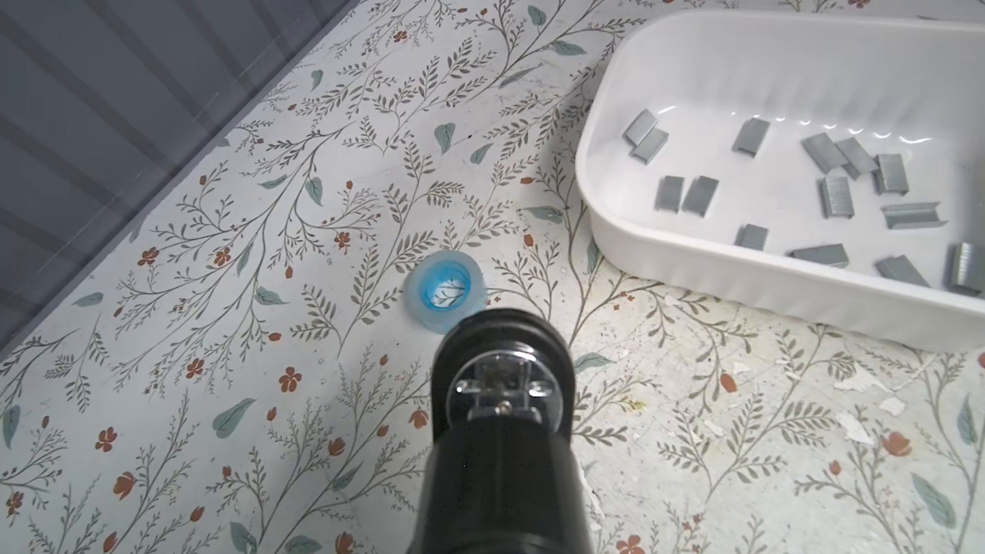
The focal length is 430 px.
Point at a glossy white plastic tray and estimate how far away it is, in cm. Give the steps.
Position in the image: (980, 100)
Edges: (833, 324), (850, 18)
Span in pixels = sqrt((850 - 833)^2 + (324 - 18)^2) = 306 px
True span: about 16.6 cm
Depth = focal length * true span / span in pixels = 430 * 16.6 / 306 = 23.3 cm
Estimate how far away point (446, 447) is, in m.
0.075
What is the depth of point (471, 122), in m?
0.361
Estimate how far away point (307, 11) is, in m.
0.468
